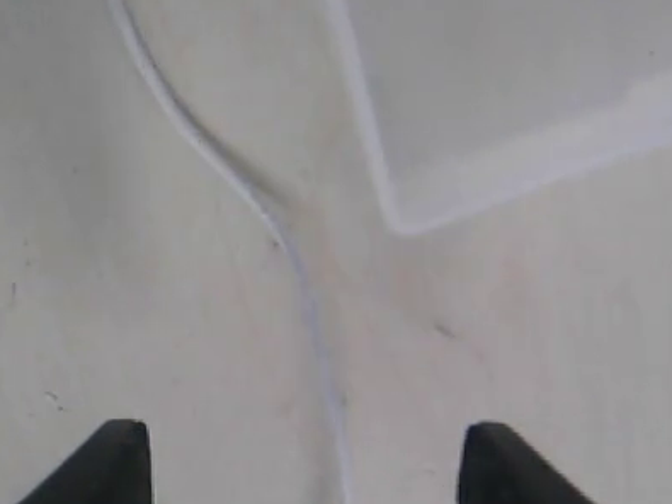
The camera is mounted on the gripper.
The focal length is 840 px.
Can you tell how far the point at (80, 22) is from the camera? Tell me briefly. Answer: Somewhere near 13.0 cm.
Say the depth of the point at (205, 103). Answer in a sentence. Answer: Its depth is about 13.3 cm.
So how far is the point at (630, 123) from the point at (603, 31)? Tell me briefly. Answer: Approximately 1.5 cm.
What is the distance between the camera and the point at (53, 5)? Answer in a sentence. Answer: The camera is 12.9 cm from the point at (53, 5).
